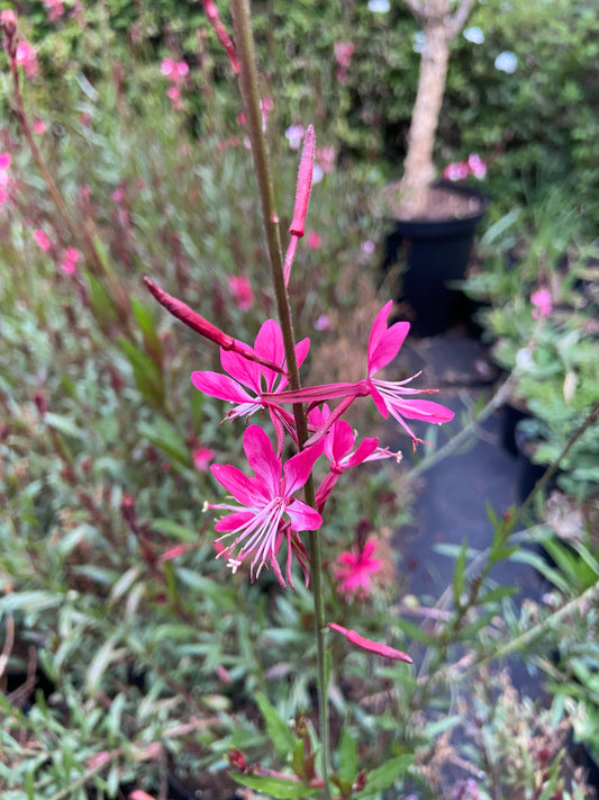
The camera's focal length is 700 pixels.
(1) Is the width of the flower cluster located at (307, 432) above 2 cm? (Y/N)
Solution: Y.
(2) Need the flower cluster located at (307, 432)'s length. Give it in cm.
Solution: 9.7 cm.
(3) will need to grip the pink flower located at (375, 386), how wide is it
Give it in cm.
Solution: 2.7 cm.
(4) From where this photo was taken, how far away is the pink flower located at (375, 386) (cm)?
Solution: 13.9 cm.
